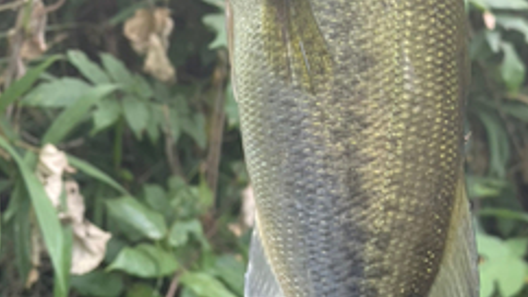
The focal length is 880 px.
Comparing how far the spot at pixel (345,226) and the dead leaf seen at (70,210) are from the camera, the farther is the dead leaf seen at (70,210).
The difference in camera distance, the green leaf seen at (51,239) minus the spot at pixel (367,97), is 106 mm.
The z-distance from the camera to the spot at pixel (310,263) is 276 mm.
